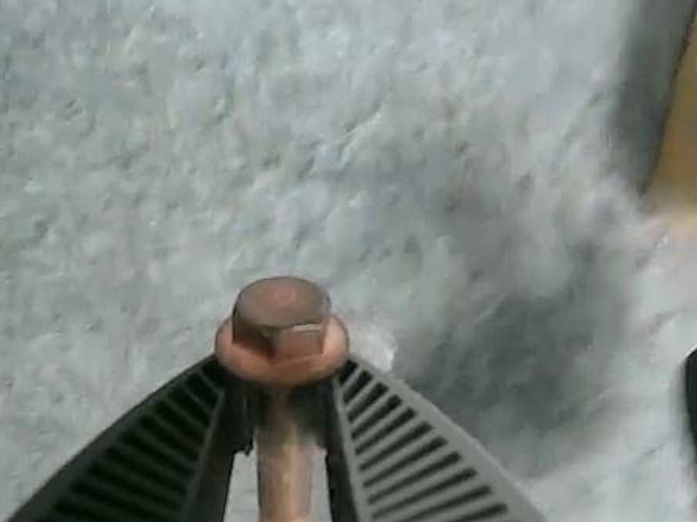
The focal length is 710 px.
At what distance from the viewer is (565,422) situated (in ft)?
1.006

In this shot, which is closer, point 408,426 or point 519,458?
point 408,426

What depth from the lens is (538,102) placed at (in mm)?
317

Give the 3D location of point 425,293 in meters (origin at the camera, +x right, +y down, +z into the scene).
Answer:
(0.031, 0.013, 0.293)

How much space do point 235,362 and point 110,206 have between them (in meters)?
0.164

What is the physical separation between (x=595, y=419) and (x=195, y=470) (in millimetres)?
251

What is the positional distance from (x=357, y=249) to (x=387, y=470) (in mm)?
193

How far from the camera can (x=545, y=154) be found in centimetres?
31.5

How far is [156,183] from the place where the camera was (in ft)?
0.874

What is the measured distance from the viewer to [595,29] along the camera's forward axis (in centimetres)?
32.9

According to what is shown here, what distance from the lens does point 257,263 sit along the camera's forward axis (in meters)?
0.275

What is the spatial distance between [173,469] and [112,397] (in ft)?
0.561

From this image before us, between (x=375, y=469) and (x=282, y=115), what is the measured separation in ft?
0.679

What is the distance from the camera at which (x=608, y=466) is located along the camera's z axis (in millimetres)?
311

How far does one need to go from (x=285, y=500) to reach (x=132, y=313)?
0.487 ft

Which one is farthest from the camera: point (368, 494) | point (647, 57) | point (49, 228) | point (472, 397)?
point (647, 57)

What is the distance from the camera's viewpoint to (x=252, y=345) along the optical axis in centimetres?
11.8

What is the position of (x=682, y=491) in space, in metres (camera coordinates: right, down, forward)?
(0.144, 0.100, 0.320)

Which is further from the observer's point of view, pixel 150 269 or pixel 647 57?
pixel 647 57

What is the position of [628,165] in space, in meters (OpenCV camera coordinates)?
(0.125, -0.043, 0.327)

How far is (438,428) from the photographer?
106mm

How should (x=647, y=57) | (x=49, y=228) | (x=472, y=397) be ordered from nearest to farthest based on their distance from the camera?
(x=49, y=228) < (x=472, y=397) < (x=647, y=57)

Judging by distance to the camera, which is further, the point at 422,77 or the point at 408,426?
the point at 422,77
